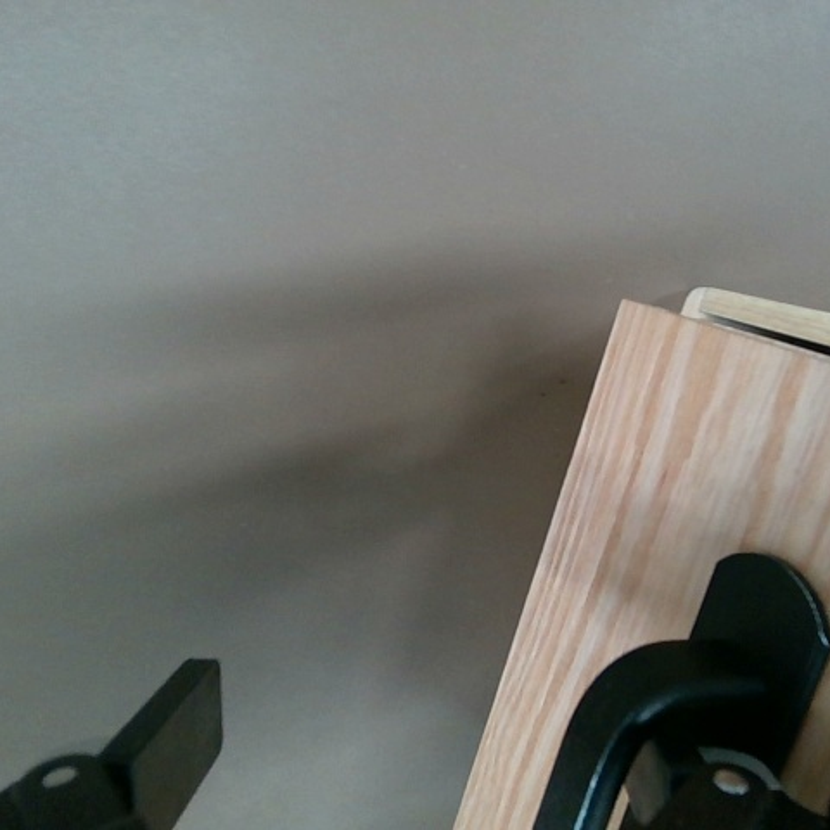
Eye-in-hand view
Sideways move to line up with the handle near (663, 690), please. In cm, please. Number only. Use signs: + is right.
5.1
